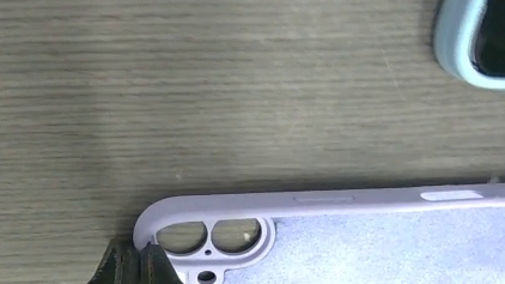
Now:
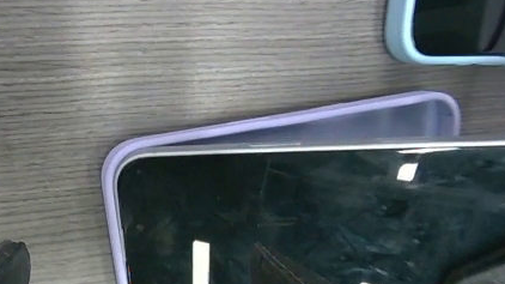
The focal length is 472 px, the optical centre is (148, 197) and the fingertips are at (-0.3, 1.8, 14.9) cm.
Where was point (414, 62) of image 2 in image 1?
[469, 83]
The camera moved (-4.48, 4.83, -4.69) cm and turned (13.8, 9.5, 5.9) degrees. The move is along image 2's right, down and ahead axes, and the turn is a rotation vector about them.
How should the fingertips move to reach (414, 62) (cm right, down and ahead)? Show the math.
Match in image 1: (469, 83)
Lens distortion: small
Without the rotation = (469, 83) rotated by (-13.8, -9.5, -5.9) degrees = (351, 179)
Shift in y = 179 - 62 = 117 px
Pixels from centre = 179 - 197 = -18 px
Depth = (focal length * move down - pixels from centre * move ahead) / shift = (472 * 4.83 - (-18) * (-4.69)) / 117 = (2279.76 - 84.42) / 117 = 2195.34 / 117 = 18.8 cm
Right of the camera ~ 10.8 cm
Down from the camera ~ -5.4 cm
From the fingertips = (right, down, depth) - fingertips = (10.8, -5.4, 18.8) - (-0.3, 1.8, 14.9) = (11.1, -7.2, 3.9) cm
Between the fingers? no
